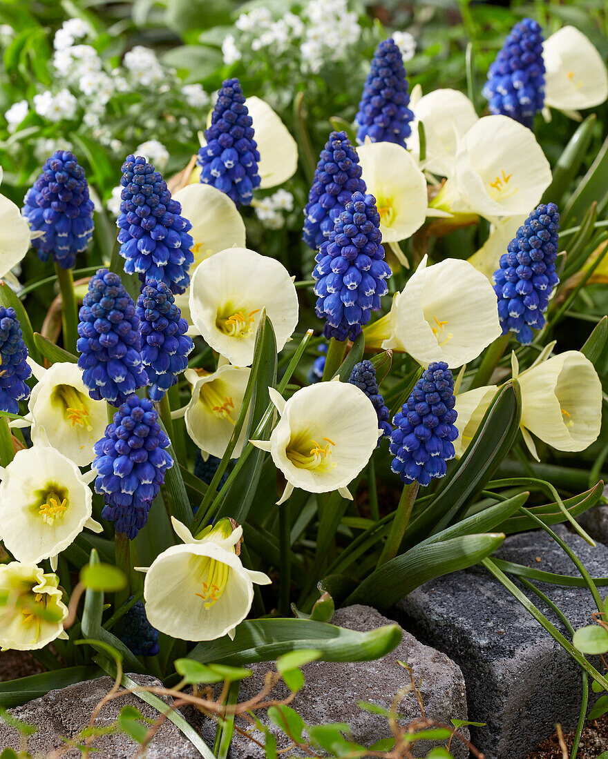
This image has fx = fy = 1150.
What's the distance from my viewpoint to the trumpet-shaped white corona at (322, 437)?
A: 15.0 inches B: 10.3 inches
A
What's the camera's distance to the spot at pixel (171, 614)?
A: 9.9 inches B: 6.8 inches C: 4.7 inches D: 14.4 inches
D
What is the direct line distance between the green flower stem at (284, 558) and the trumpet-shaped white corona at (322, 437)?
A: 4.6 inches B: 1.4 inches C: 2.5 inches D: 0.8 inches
C
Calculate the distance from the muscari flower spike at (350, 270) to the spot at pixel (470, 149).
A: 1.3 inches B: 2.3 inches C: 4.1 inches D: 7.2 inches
C
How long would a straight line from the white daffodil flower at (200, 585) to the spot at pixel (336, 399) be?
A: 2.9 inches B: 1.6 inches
A
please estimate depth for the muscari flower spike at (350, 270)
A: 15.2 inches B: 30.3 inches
A
